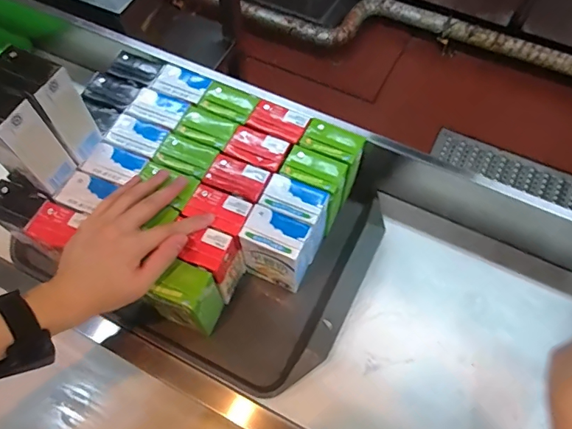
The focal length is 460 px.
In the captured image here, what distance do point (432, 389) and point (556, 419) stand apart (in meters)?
0.139

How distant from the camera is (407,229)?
55.6 cm

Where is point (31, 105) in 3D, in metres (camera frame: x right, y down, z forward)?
(-0.220, -0.094, 0.396)

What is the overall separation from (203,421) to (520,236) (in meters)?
0.459

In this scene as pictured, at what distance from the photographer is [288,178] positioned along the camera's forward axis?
481 millimetres

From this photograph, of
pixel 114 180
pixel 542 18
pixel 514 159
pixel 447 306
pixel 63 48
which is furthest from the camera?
pixel 542 18

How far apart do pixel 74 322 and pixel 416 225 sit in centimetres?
40.3

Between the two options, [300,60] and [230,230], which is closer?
[230,230]

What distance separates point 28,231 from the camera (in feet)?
1.478

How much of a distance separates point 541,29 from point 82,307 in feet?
8.072

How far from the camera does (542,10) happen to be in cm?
214.9

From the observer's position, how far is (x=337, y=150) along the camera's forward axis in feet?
1.624

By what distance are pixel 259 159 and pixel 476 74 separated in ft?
4.801

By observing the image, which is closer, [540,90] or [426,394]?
[426,394]

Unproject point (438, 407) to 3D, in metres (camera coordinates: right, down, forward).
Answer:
(0.158, 0.201, 0.472)

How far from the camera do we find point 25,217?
1.517 ft

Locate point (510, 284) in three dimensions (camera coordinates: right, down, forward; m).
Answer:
(0.260, 0.082, 0.534)

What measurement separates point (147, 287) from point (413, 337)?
0.294 m

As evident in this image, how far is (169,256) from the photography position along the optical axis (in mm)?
418

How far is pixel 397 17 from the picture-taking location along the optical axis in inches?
60.73

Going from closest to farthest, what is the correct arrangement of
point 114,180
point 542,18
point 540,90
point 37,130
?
point 37,130
point 114,180
point 540,90
point 542,18

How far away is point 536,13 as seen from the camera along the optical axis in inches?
85.14

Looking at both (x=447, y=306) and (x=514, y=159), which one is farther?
(x=514, y=159)
